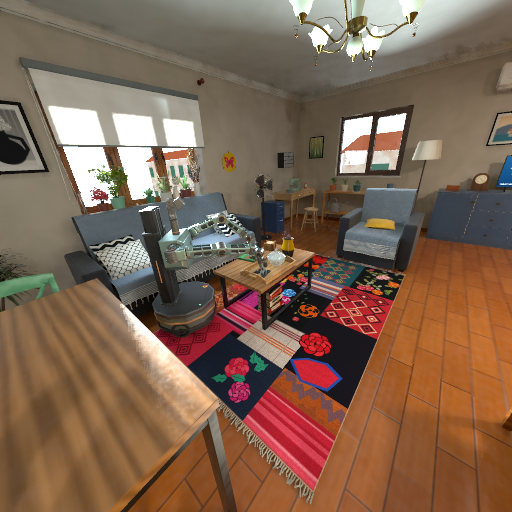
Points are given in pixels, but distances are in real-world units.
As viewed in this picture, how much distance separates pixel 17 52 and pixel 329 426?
3554mm

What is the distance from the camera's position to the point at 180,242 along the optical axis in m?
1.62

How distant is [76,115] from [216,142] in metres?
1.75

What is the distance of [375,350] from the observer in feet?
5.33

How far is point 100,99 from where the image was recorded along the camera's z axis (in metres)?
2.12

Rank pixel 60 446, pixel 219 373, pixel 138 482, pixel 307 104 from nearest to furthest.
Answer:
pixel 138 482, pixel 60 446, pixel 219 373, pixel 307 104

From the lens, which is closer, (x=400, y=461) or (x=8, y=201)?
(x=400, y=461)

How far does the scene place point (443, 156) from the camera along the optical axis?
350.4 centimetres

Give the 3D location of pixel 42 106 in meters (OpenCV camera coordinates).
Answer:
(-2.027, -1.419, 1.994)

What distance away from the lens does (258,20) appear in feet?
6.65

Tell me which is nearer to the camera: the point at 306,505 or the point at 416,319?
the point at 306,505

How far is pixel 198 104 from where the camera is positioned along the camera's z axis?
2887 mm

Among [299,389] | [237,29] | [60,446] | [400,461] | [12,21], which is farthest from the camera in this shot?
[237,29]

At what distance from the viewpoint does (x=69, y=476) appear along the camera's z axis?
0.43 meters

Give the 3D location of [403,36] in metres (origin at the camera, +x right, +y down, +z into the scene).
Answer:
(1.721, -2.561, 2.451)

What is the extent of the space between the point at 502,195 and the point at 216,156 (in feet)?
13.72

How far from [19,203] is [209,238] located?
5.967ft

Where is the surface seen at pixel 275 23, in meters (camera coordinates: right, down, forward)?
(0.194, -2.309, 2.087)

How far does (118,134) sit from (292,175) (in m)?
3.73

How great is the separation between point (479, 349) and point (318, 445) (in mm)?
1467

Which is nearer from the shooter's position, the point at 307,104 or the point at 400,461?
the point at 400,461

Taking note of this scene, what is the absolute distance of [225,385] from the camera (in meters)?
1.43

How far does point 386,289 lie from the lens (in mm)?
2347
